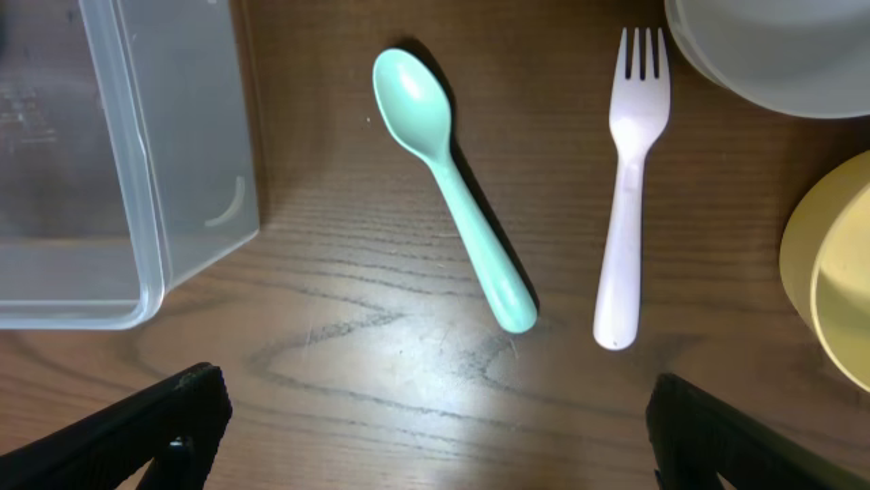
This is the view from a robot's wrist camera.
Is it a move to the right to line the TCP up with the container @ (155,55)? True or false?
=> False
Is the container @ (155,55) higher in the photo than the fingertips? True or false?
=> True
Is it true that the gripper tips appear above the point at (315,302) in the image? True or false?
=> False
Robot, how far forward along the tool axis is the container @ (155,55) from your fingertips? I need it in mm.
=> 114 millimeters
